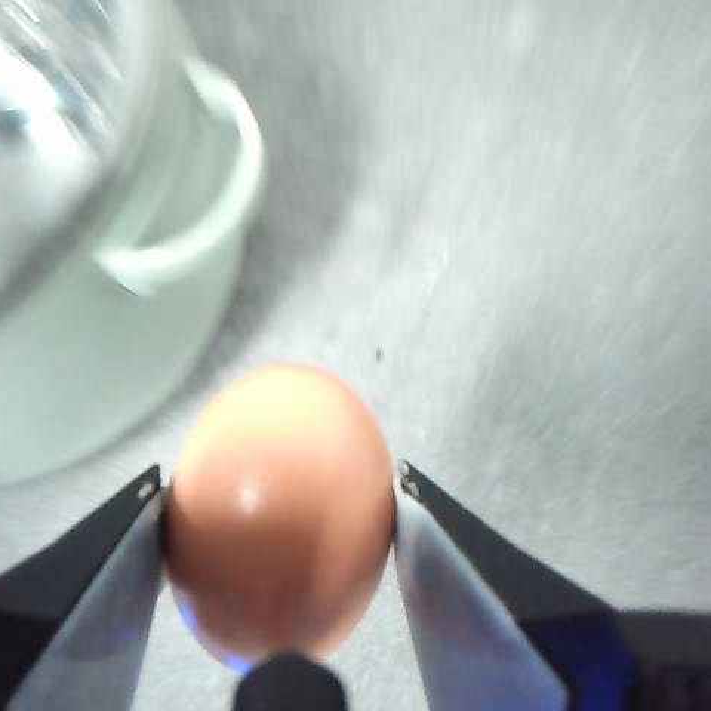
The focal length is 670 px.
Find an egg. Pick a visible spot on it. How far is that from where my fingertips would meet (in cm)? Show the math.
Where the fingertips would meet: pixel (279, 482), depth ≈ 13.4 cm
Egg: pixel (279, 504), depth ≈ 10.6 cm
Ahead = object depth - fingertip depth = 10.6 - 13.4 = -2.8 cm
Right of the fingertips ≈ 0.0 cm
Down from the fingertips ≈ -0.2 cm
Total distance = √(ahead² + right² + down²) = √((-2.8)² + 0.0² + (-0.2)²) = 2.8 cm
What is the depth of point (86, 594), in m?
0.085
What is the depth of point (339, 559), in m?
0.107
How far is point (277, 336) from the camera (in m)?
0.323
